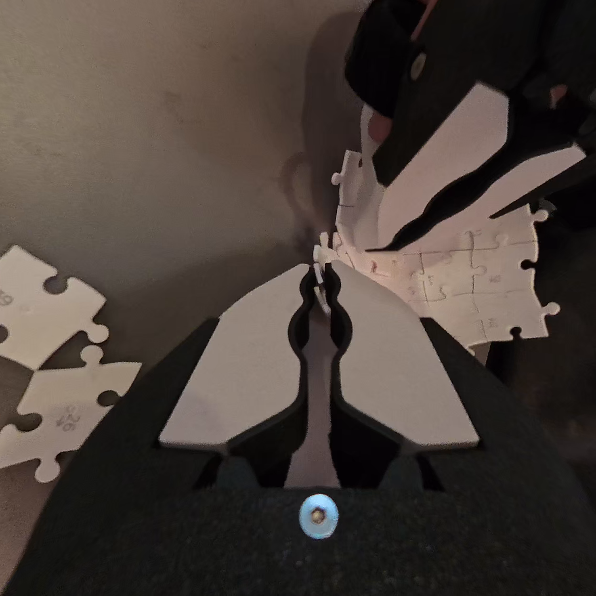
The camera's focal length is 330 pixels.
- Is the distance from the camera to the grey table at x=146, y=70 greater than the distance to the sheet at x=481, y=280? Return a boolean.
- false
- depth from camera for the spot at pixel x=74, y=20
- around 105mm
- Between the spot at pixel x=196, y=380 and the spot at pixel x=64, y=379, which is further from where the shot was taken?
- the spot at pixel x=64, y=379
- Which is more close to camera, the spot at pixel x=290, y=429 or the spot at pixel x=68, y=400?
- the spot at pixel x=290, y=429
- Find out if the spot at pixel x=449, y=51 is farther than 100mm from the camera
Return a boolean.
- false
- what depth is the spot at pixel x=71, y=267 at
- around 108mm
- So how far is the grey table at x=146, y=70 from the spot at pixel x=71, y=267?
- around 72mm
